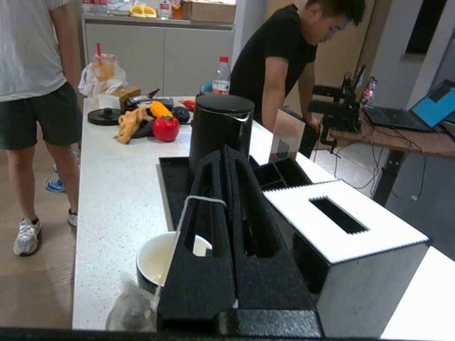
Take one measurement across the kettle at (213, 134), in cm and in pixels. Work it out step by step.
True size ≈ 11.4 cm
Edges: (191, 132), (249, 139)
Size in the image = √((249 - 191)² + (139 - 132)²) = 58 px
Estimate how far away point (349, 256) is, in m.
0.275
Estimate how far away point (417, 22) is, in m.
2.763
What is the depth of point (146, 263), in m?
0.351
